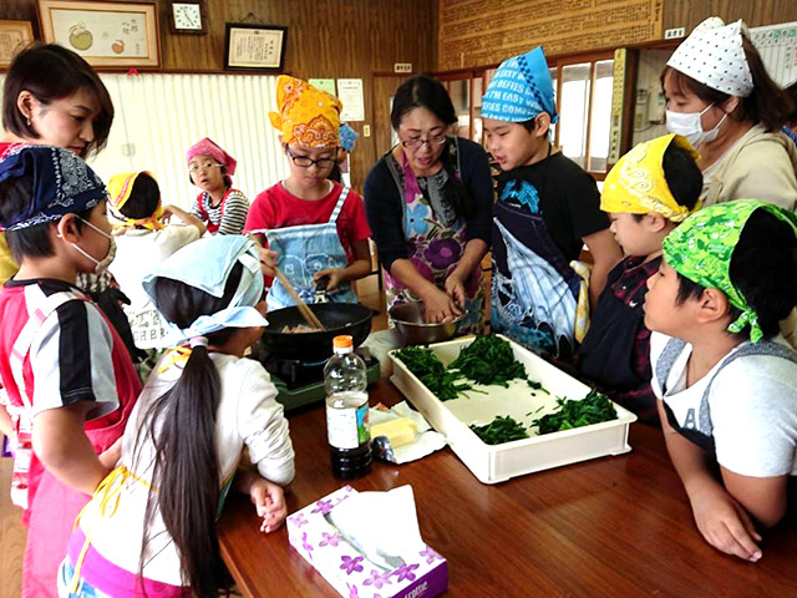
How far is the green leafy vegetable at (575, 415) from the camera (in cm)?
117.1
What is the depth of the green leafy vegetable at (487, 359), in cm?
151.0
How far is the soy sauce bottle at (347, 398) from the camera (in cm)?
108.5
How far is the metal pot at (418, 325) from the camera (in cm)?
168.0
